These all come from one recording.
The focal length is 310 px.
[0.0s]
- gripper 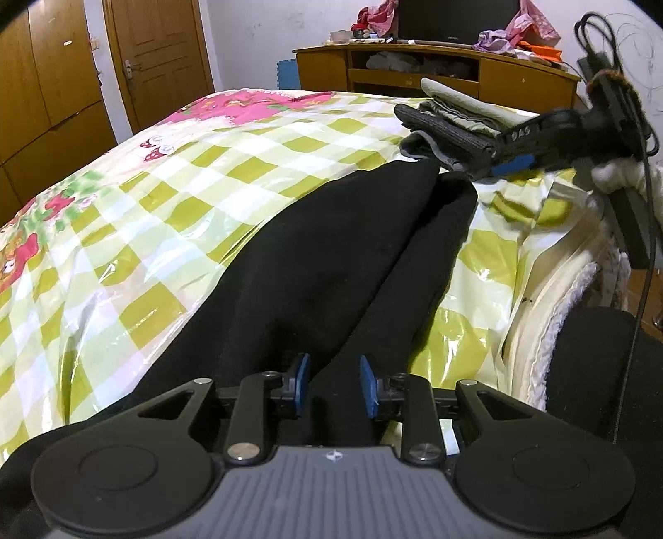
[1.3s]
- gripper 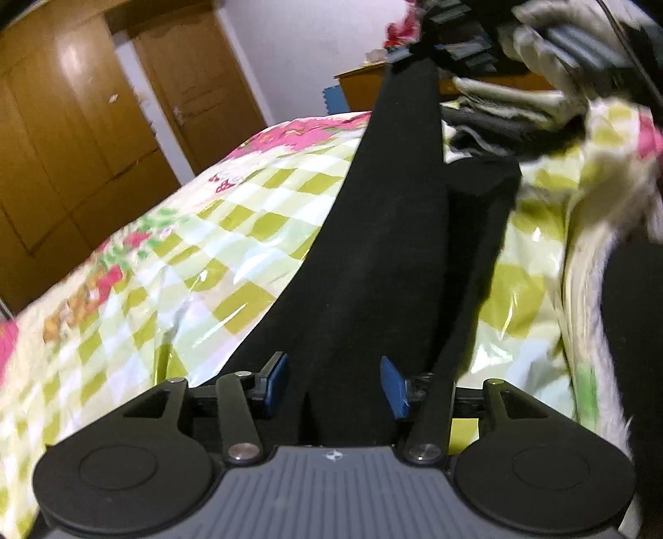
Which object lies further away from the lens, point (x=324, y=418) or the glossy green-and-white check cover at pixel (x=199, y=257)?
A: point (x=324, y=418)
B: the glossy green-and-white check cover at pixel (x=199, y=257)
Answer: B: the glossy green-and-white check cover at pixel (x=199, y=257)
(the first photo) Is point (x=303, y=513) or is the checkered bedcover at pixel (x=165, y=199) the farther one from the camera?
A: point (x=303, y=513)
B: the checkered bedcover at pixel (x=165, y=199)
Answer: B: the checkered bedcover at pixel (x=165, y=199)
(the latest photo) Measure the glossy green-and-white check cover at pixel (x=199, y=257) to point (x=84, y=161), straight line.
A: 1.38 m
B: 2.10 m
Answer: B: 2.10 m
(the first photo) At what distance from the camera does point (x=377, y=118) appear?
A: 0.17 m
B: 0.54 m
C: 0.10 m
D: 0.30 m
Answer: B: 0.54 m
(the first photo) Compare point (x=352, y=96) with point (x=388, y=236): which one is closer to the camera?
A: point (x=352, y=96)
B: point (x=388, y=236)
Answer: B: point (x=388, y=236)
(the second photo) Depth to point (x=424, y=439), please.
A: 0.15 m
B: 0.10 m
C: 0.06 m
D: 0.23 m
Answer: C: 0.06 m
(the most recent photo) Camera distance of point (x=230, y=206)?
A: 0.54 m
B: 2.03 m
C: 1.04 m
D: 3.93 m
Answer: A: 0.54 m
